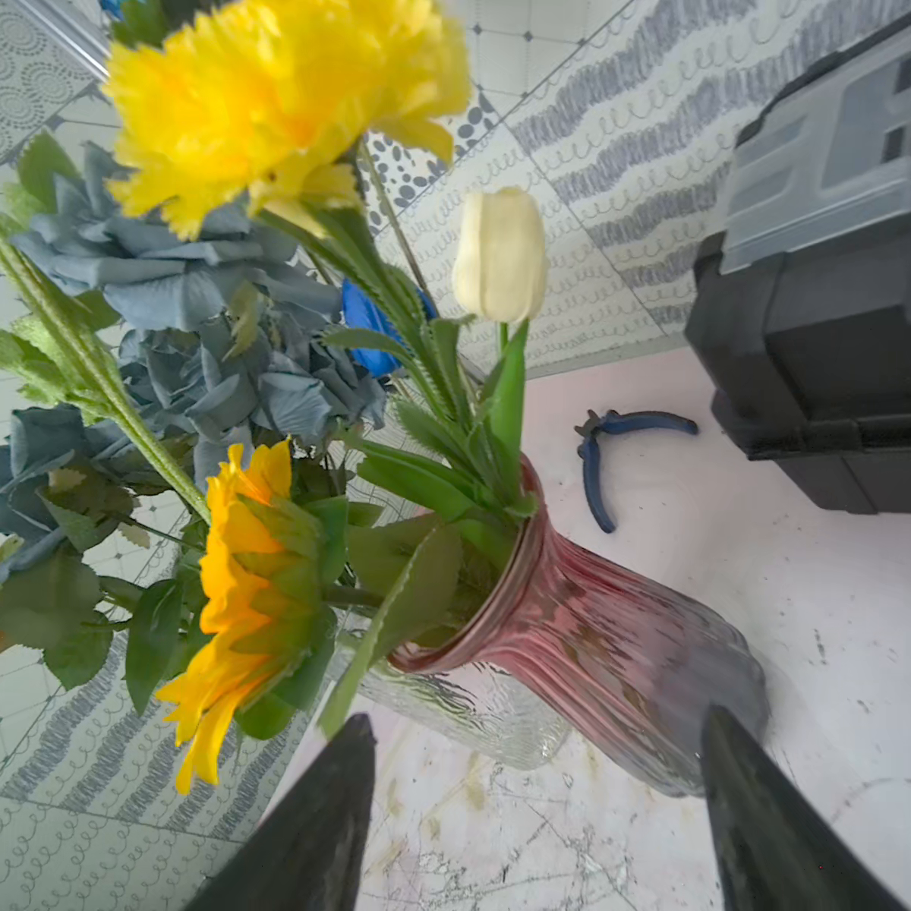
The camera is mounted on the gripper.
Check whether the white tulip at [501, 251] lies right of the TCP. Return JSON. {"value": false}
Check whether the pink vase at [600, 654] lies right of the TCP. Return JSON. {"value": true}
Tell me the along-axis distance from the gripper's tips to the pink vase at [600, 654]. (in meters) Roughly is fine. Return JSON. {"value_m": 0.11}
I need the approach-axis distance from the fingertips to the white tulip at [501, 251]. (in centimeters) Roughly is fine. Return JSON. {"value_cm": 11}
